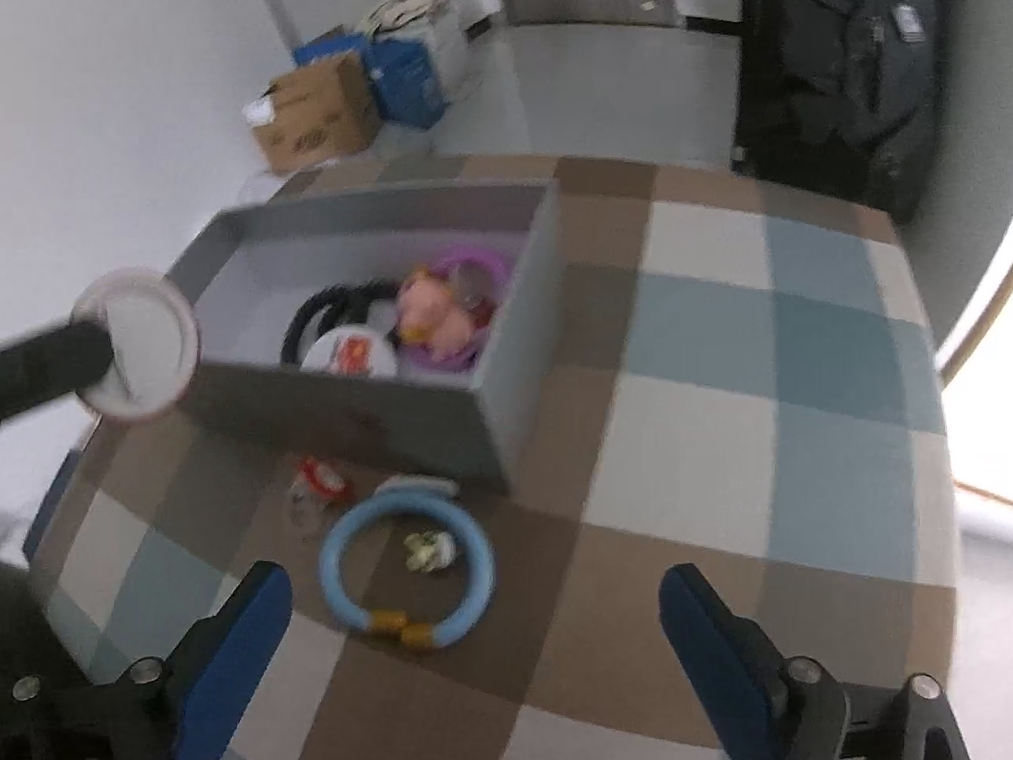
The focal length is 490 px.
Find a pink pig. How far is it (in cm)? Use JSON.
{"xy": [432, 322], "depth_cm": 18.7}
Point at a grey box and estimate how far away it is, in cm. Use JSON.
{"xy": [258, 262], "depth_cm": 24.3}
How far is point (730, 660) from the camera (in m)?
0.07
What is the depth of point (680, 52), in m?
1.33
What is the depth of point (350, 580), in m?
0.16
